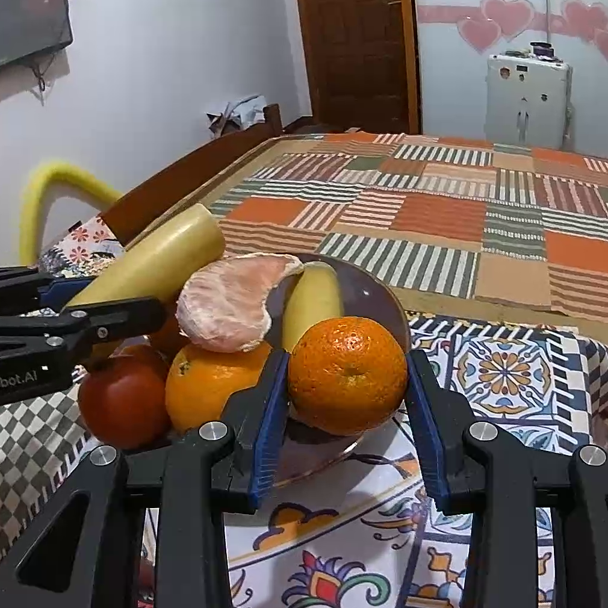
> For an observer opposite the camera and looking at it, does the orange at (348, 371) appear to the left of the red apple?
yes
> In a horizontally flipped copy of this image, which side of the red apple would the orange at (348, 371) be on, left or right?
left
